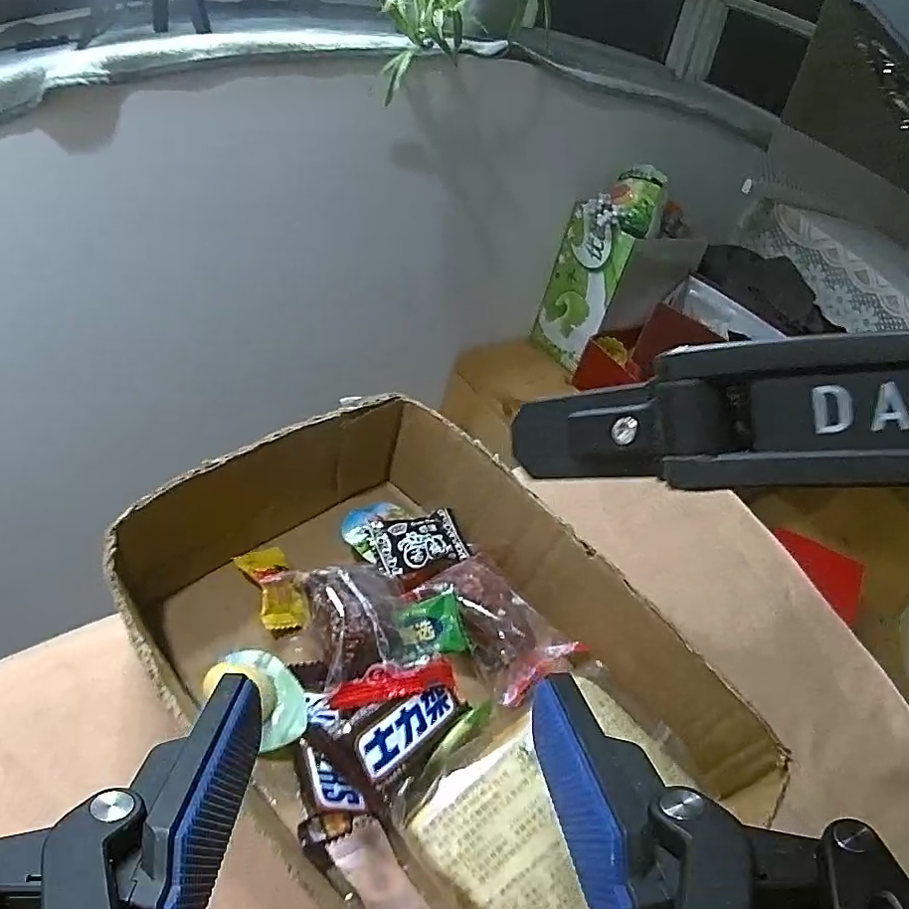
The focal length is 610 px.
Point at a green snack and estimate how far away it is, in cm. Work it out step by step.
Pixel: (434, 629)
Edges: (402, 635), (461, 620)
Apparent size = sqrt((461 - 402)^2 + (635 - 620)^2) = 61 px
Real size: about 2.5 cm
Depth = focal length * real size / apparent size = 610 * 2.5 / 61 = 25.0 cm
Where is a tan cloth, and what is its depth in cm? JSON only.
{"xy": [63, 713], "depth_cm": 23.2}
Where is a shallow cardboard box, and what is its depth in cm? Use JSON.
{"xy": [289, 489], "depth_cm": 29.2}
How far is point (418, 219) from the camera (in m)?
0.646
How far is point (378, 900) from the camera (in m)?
0.202
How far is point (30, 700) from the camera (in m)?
0.232
